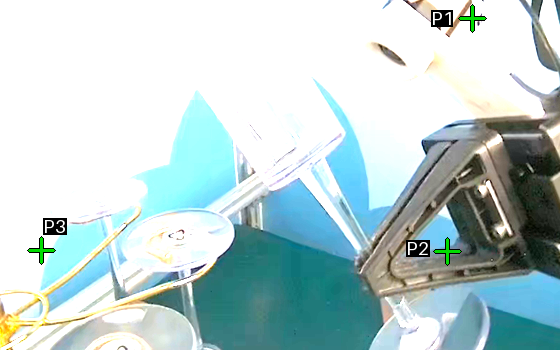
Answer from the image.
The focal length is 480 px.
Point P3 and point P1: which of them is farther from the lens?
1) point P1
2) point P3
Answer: 2
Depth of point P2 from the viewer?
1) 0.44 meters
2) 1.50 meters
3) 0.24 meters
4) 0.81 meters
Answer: 3
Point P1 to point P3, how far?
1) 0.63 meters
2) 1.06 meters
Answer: 1
